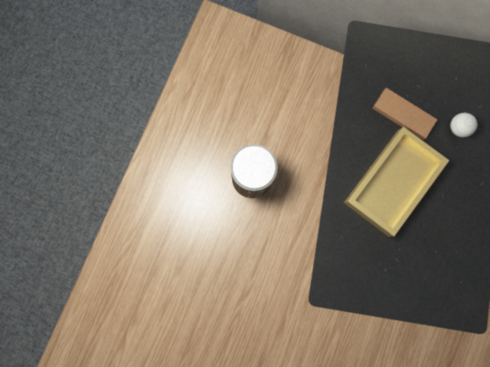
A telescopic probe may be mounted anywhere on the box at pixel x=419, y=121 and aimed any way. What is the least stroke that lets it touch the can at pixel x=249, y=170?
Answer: about 203 millimeters
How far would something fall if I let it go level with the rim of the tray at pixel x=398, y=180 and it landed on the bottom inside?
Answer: about 20 millimeters
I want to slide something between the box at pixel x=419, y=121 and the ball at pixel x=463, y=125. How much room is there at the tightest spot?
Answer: about 22 millimeters
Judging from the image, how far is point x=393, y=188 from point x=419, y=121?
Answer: about 120 millimeters
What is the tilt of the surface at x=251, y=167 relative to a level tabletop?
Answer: about 0°
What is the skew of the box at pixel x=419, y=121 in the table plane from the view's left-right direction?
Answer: about 33°
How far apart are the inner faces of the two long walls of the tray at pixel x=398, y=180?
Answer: about 74 millimeters
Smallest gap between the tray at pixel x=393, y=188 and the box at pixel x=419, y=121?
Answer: about 10 millimeters
